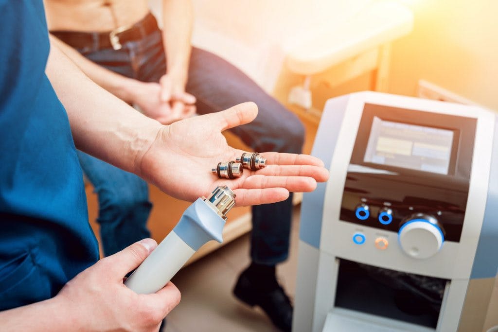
The width of the blue jeans is 37.9 cm.
The range from the camera to the therapy handpiece is 70.8 cm.
The distance from the camera to the blue jeans is 121.5 cm.
